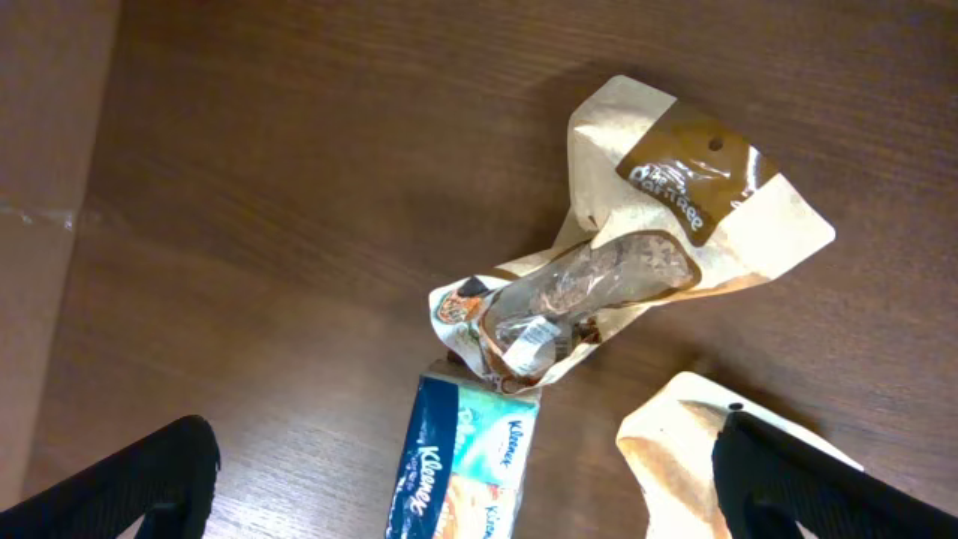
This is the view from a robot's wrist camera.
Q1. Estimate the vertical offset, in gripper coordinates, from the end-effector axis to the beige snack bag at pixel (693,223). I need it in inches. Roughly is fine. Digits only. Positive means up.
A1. -1

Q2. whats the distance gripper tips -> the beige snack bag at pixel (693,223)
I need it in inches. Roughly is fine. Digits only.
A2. 9

